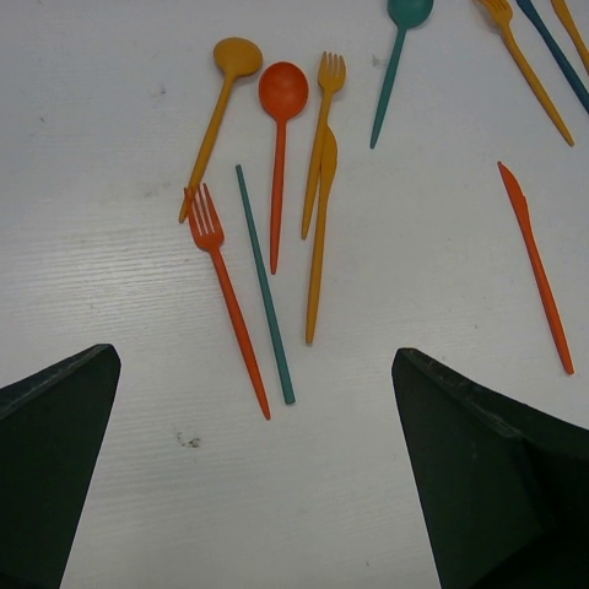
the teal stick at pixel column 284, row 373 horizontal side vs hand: right
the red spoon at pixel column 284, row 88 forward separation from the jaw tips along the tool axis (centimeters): 29.2
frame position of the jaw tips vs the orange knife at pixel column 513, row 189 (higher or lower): lower
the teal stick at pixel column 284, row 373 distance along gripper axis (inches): 3.8
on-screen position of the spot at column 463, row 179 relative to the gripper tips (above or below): above
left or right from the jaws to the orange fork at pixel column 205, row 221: left
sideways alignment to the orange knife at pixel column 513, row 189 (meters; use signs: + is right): 0.212
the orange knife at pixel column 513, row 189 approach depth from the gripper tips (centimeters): 25.5
